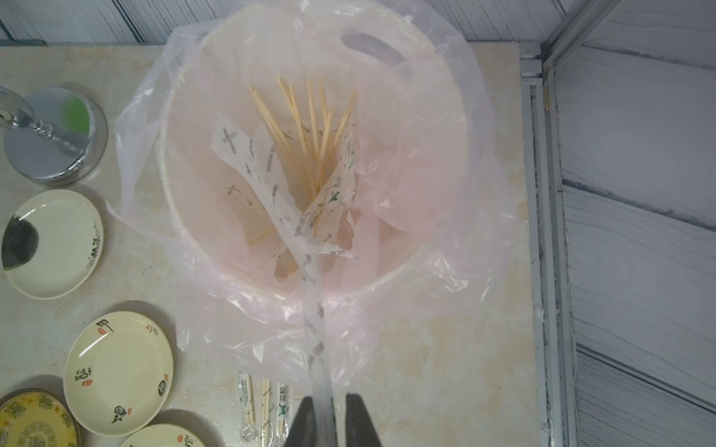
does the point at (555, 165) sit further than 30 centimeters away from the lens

Yep

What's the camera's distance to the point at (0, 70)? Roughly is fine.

45 centimeters

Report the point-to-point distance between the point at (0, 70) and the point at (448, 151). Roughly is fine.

73 centimeters

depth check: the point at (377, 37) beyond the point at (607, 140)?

Nope

